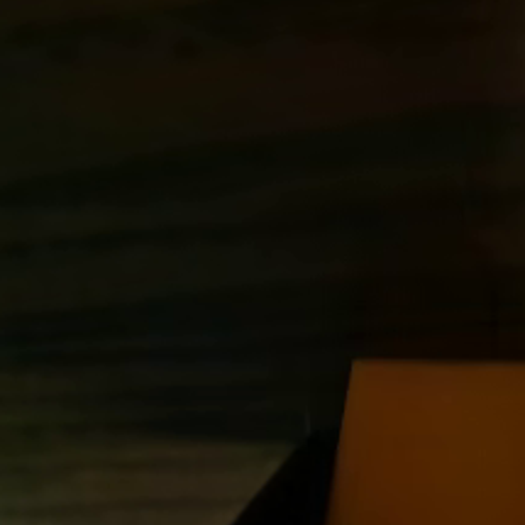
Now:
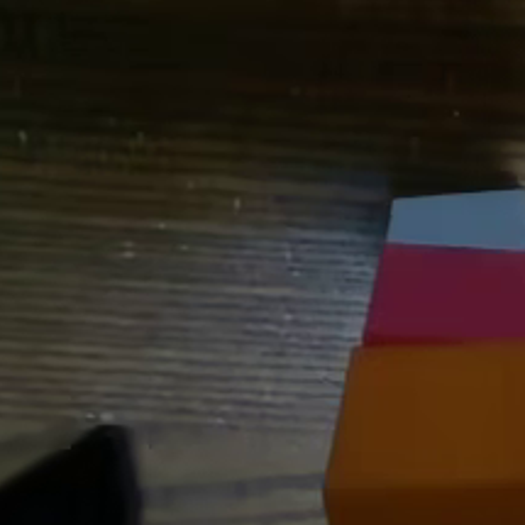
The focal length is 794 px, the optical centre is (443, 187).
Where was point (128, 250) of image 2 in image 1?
out of view
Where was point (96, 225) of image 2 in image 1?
out of view
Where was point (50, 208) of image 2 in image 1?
out of view
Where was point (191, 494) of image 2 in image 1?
on the gripper
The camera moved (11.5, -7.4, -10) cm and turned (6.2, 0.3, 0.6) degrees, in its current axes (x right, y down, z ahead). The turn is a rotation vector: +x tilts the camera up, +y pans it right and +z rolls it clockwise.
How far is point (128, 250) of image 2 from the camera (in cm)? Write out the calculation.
In image 1: out of view, so can't triangulate
Estimated depth ≈ 15.8 cm
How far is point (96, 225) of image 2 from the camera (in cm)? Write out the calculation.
In image 1: out of view, so can't triangulate
Estimated depth ≈ 15.6 cm
